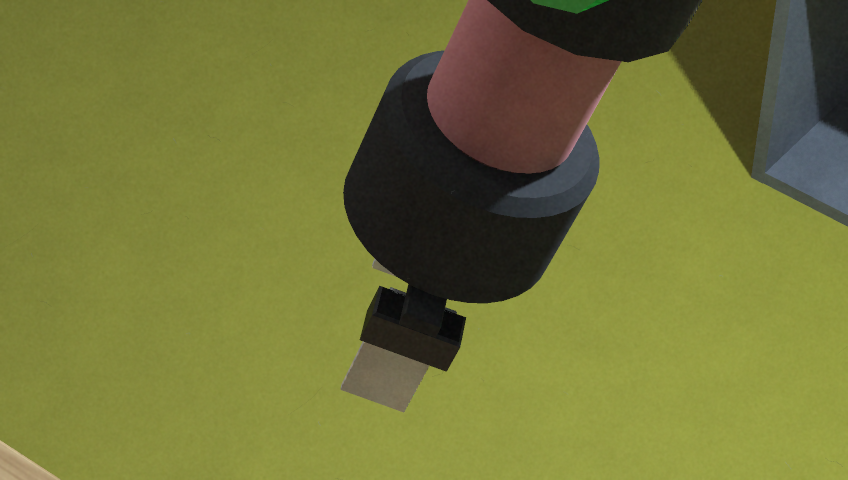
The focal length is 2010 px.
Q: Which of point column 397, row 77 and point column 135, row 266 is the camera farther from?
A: Point column 135, row 266
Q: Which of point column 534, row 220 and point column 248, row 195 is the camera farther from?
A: Point column 248, row 195
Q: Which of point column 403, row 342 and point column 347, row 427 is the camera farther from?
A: Point column 347, row 427
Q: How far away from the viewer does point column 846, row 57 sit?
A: 1.87 metres
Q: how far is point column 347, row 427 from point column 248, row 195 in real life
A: 0.30 metres
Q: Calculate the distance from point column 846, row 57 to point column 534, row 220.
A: 1.32 metres
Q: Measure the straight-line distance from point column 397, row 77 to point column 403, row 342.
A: 0.08 metres
